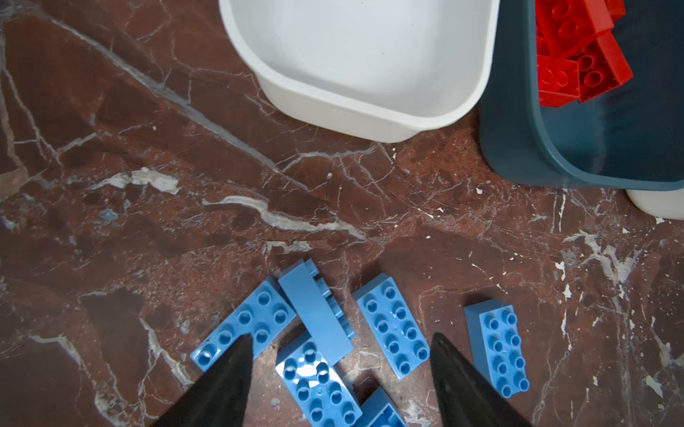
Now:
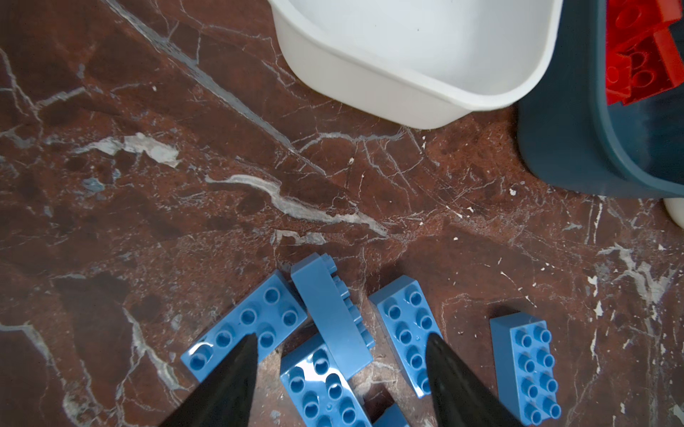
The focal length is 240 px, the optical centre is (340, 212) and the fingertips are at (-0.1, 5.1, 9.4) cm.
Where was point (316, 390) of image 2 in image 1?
[307, 377]
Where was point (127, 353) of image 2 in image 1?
[145, 356]
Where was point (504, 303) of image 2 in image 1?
[477, 292]
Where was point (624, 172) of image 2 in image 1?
[562, 171]
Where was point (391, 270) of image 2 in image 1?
[370, 269]
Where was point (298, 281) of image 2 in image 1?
[284, 285]
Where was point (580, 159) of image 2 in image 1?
[528, 161]
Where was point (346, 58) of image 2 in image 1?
[308, 99]
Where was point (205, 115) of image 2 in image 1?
[199, 147]
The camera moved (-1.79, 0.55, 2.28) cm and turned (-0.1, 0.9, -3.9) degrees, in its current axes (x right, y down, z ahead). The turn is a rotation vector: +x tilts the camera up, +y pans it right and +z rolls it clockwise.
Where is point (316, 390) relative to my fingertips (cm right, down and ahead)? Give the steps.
Same point in image 1: (307, 377)
Lens distortion: small
With the camera's turn undone = (307, 377) rotated by (0.1, -0.9, 3.9) degrees = (292, 374)
Parallax in x = 292 - 316 = -24 px
Pixels from centre = 292 - 340 = -48 px
Depth = (focal length * move right - pixels from centre * move ahead) / parallax = (240 * (-1.79) - (-48) * 2.28) / (-24) = (-429.6 - (-109.44)) / (-24) = -320.16 / (-24) = 13.3 cm
Right of the camera: about -1.4 cm
Down from the camera: about 9.2 cm
From the fingertips = (right, down, depth) - fingertips = (-1.4, 9.2, 13.3) - (-0.1, 5.1, 9.4) = (-1.3, 4.1, 3.9) cm
Between the fingers? no
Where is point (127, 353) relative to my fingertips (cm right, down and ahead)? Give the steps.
Same point in image 1: (145, 356)
Lens distortion: small, but non-square pixels can throw off triangulation
Depth by eye: about 14.0 cm
Right of the camera: about -12.5 cm
Down from the camera: about 7.7 cm
From the fingertips = (right, down, depth) - fingertips = (-12.5, 7.7, 14.0) - (-0.1, 5.1, 9.4) = (-12.4, 2.6, 4.6) cm
Between the fingers? no
